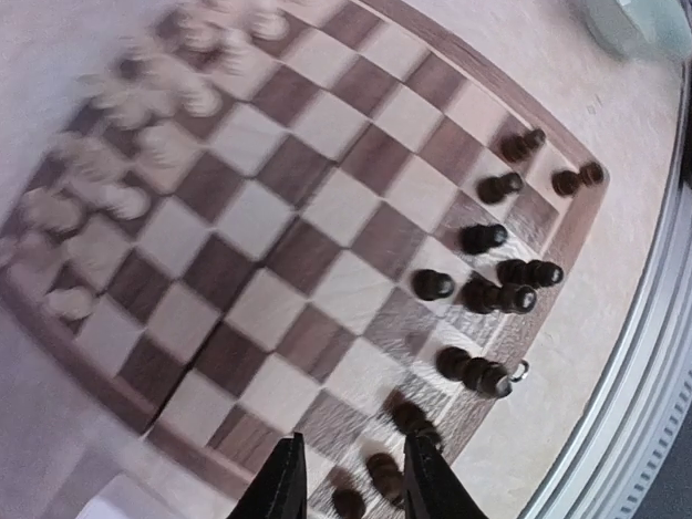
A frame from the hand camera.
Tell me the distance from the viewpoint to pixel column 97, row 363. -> 169 millimeters
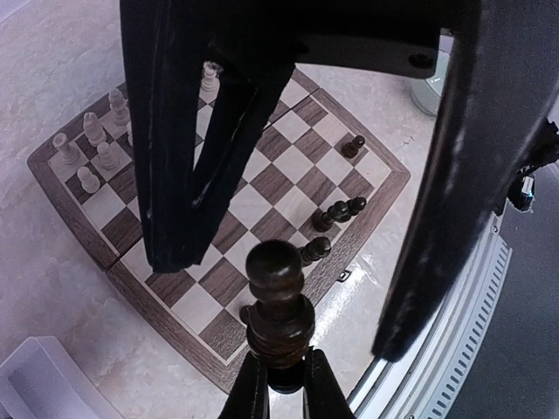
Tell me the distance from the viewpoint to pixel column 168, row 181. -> 67 millimeters
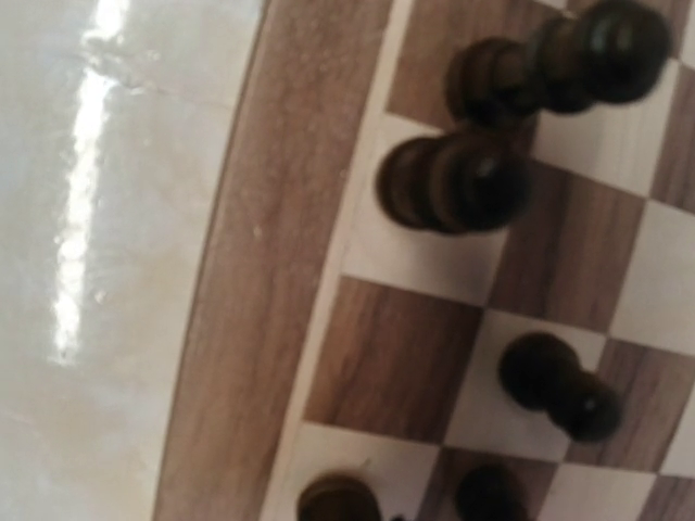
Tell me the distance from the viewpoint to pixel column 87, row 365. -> 125 millimeters
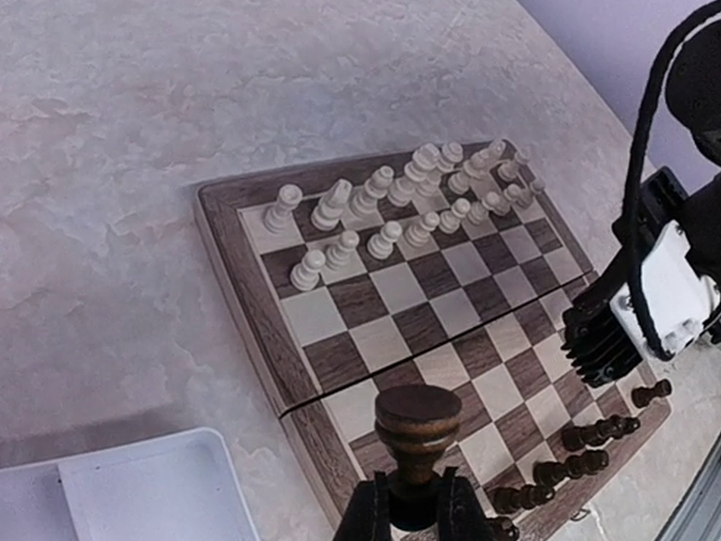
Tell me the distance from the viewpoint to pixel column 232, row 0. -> 437 millimeters
